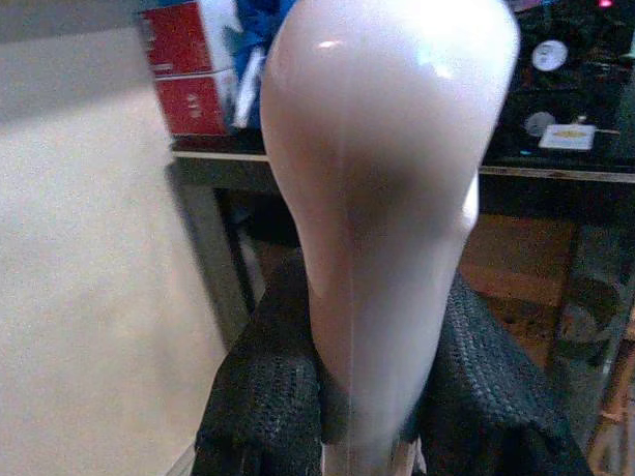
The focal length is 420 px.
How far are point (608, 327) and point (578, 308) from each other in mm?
45

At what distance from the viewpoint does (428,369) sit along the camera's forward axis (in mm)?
65

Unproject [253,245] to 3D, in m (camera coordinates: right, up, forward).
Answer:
(-0.142, -0.017, 0.940)

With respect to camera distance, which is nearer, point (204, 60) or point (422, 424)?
point (422, 424)

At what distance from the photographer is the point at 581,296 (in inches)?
21.36

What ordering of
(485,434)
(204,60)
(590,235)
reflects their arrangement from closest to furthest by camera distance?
1. (485,434)
2. (590,235)
3. (204,60)

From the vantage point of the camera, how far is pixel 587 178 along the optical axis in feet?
1.517

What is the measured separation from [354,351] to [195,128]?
2.646ft

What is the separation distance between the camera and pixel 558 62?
28.63 inches

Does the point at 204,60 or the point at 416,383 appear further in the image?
the point at 204,60

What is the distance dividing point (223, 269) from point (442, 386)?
2.832 feet

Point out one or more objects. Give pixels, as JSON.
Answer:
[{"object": "broom", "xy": [383, 198]}]

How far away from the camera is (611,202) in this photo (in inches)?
18.19

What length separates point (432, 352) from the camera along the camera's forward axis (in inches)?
2.53

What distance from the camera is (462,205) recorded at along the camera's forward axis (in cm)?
5.7

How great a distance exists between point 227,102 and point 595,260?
2.007 ft

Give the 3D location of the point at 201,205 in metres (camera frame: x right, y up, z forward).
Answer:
(-0.226, 0.064, 0.828)

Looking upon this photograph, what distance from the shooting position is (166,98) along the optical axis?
31.32 inches
